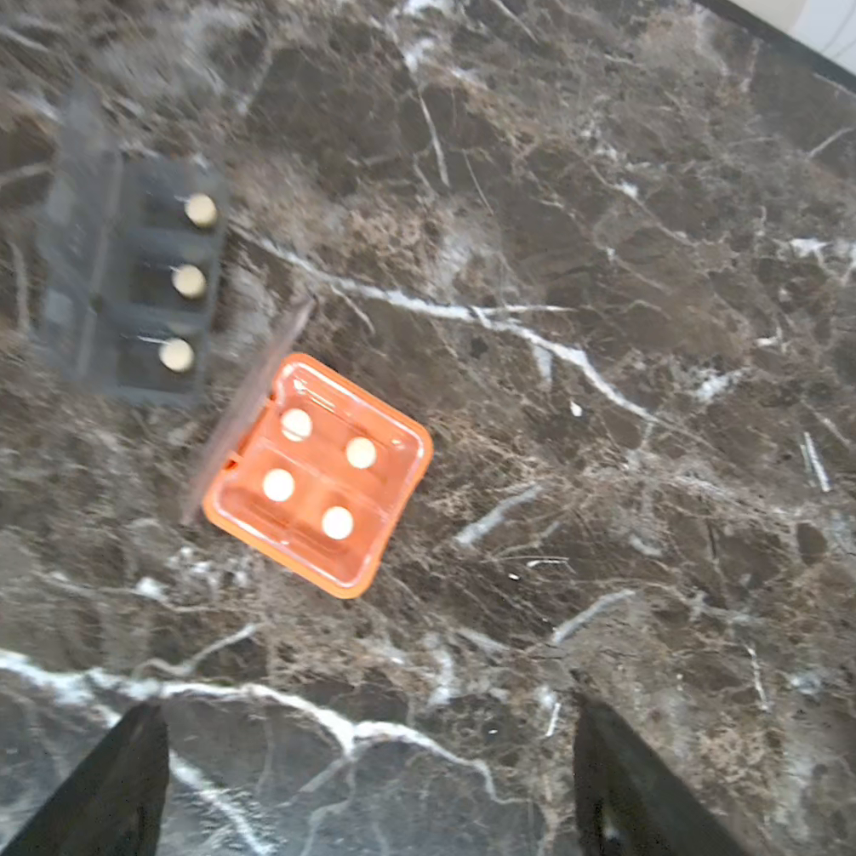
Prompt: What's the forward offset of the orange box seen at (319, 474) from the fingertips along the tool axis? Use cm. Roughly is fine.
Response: Around 12 centimeters forward.

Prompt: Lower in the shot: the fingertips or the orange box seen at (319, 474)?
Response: The fingertips are lower in the shot.

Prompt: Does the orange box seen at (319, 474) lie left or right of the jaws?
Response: It's left for the orange box seen at (319, 474).

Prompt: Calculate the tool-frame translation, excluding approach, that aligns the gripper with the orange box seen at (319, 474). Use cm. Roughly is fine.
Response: You'd move 2 centimeters left and 3 centimeters down.

